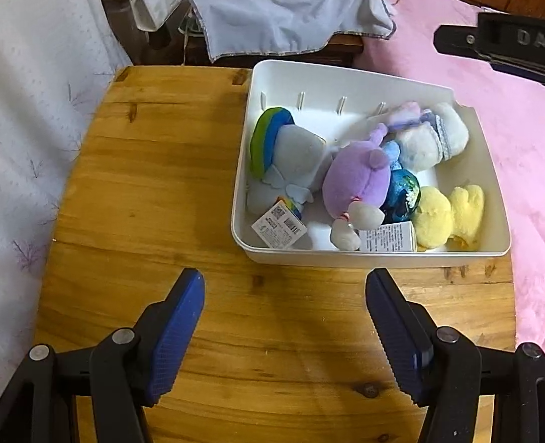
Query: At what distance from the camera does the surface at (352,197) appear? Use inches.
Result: 11.5 inches.
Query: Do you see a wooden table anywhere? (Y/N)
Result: Y.
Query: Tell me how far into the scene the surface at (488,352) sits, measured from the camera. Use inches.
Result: 2.6 inches.
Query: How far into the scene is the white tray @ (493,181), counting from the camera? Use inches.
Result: 12.1 inches.
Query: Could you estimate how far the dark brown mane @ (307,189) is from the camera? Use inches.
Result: Can't see any dark brown mane.
